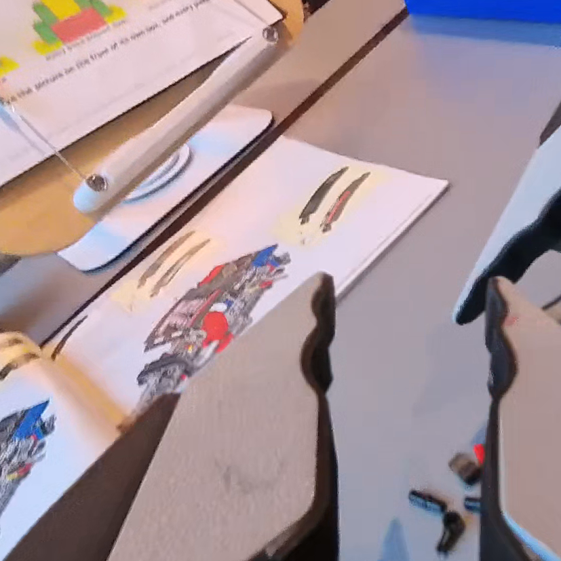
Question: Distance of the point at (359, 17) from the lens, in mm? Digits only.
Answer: 646

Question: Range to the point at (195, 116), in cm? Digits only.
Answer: 44.6

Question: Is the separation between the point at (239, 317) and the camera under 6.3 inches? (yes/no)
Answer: No.

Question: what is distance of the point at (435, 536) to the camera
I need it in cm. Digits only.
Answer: 19.8

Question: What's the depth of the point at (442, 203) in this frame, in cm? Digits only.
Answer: 34.1

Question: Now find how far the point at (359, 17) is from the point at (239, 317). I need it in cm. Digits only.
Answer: 44.9

